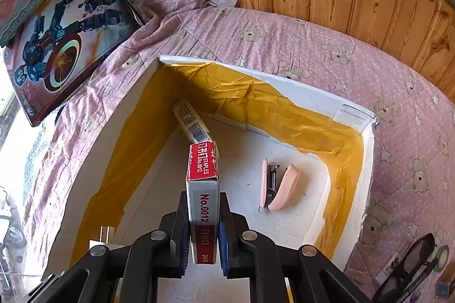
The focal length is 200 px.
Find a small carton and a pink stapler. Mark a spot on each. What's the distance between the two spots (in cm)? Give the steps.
Small carton: at (203, 184), depth ≈ 8.4 cm
Pink stapler: at (274, 197), depth ≈ 20.3 cm
Offset in the image plane ≈ 8.9 cm
Depth offset = 20.3 − 8.4 = 11.9 cm
Straight-line distance = √(offset in the image plane² + depth offset²) = √(8.9² + 11.9²) = 14.9 cm
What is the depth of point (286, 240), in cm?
19.6
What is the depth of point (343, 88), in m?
0.246
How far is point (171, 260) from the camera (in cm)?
6.7
